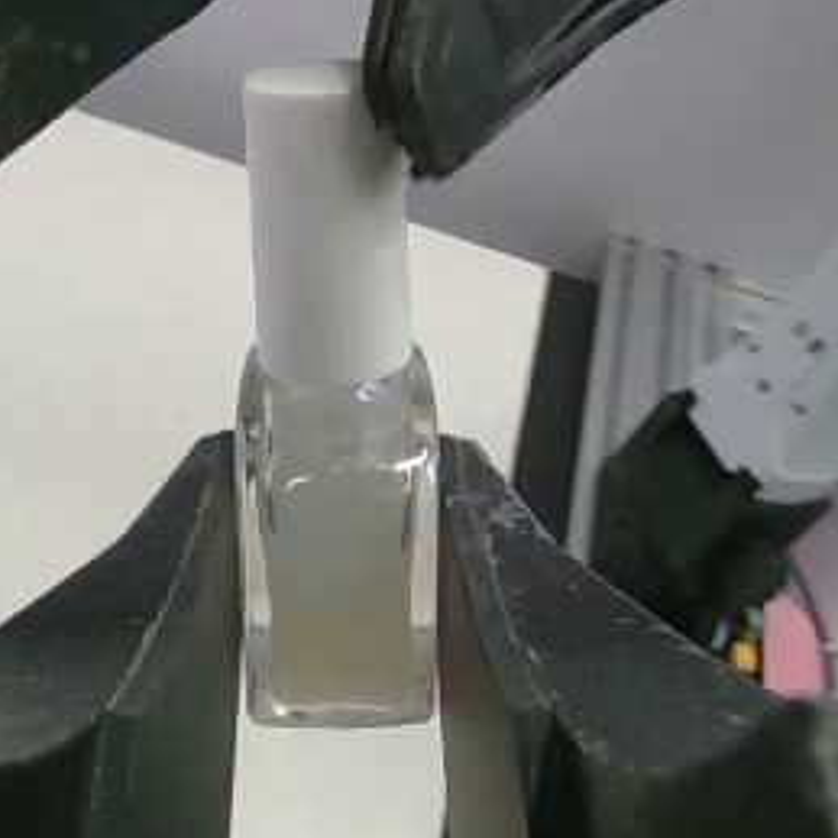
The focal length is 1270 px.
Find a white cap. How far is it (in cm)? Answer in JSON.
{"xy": [325, 169], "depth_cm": 11.9}
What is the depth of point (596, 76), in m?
0.811
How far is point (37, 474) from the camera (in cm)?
64.2
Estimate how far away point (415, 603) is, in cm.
12.7
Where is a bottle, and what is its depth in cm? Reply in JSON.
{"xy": [338, 396], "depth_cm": 12.5}
